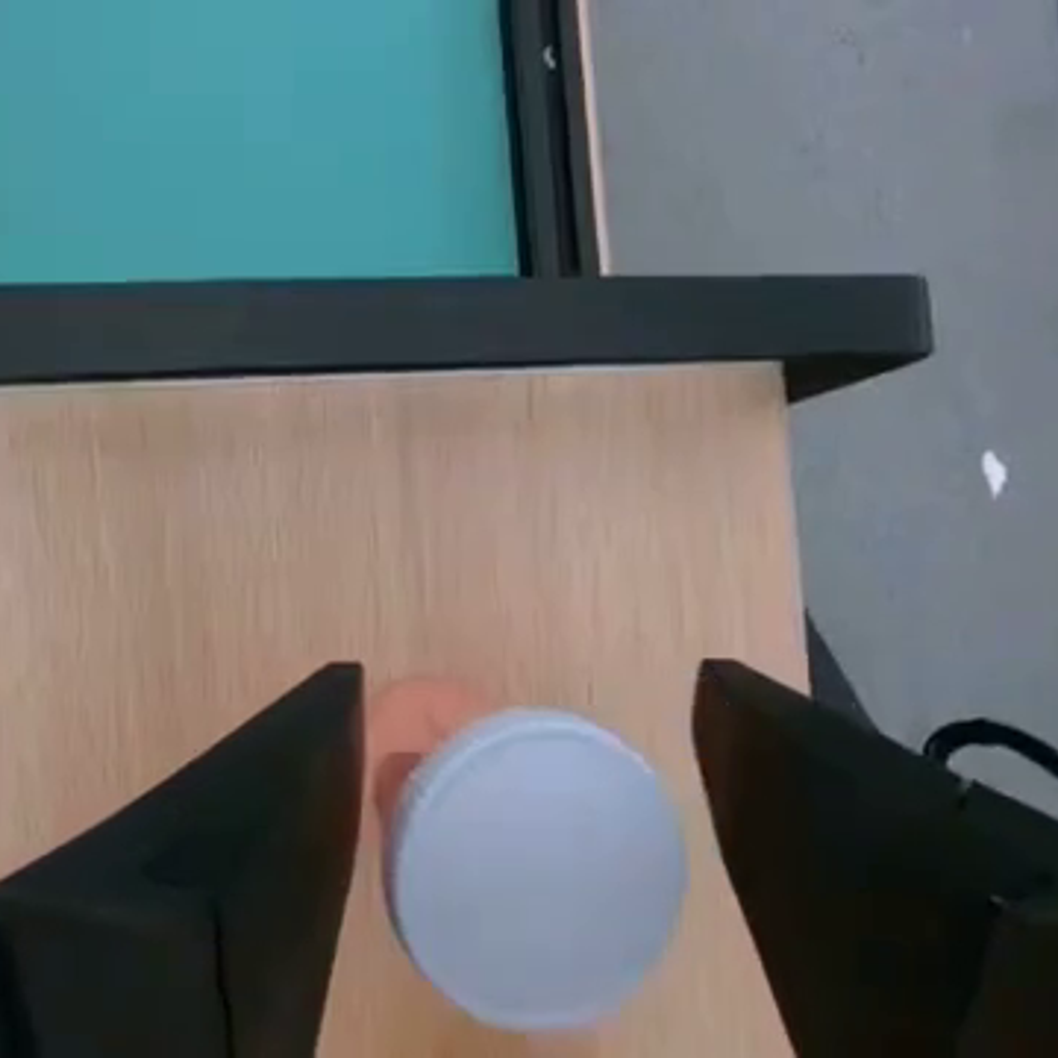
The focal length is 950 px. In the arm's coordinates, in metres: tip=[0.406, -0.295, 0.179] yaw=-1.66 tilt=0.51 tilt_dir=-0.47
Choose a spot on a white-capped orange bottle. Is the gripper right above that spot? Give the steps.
White-capped orange bottle: at (539, 865)
Where the gripper would land: (528, 694)
Error right in the picture ≈ -0.007 m
Error up in the picture ≈ -0.014 m
Picture right, in the arm's axes = (cos(yaw), sin(yaw)) = (cos(-1.66), sin(-1.66)) = (-0.089, -0.996)
Picture up, in the arm's axes = (-sin(yaw), cos(yaw)) = (0.996, -0.089)
Move = error right · picture right + error up · picture up = -0.007 · (-0.089, -0.996) + (-0.014) · (0.996, -0.089) = (-0.013, 0.008) m
New position = tip + move = (0.406, -0.295) + (-0.013, 0.008) = (0.393, -0.287) m
Distance to move = √((-0.013)² + 0.008²) = 0.015 m
Lined up (within 0.02 m)? 0.015 < 0.02, so yes
